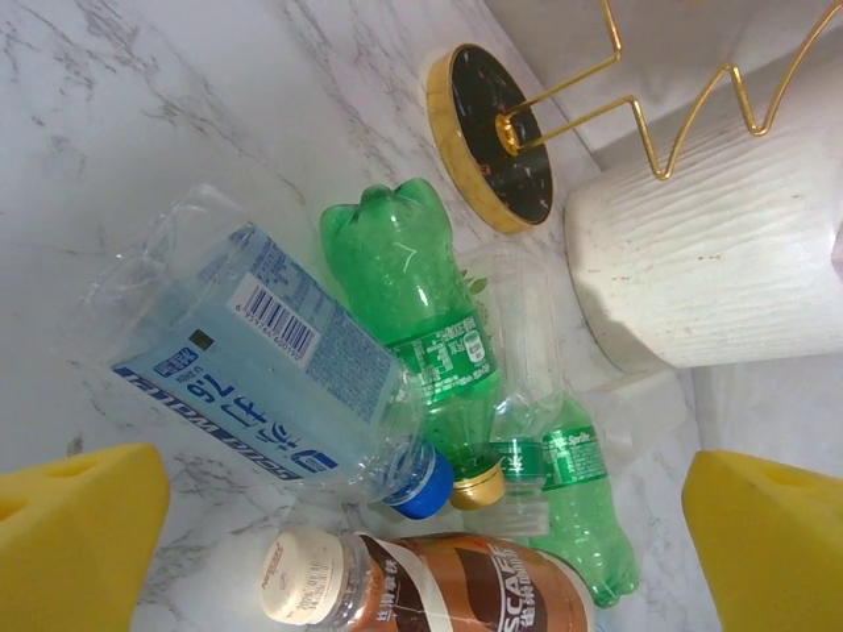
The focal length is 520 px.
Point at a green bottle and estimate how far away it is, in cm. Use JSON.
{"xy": [387, 244], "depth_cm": 23.1}
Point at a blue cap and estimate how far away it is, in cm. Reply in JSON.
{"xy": [431, 494], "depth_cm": 22.1}
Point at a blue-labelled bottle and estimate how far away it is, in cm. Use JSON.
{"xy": [206, 316], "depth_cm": 14.5}
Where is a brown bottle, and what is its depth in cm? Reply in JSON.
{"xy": [461, 582], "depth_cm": 21.1}
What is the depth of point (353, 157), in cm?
29.7
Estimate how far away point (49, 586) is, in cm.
6.8
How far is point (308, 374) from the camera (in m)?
0.167
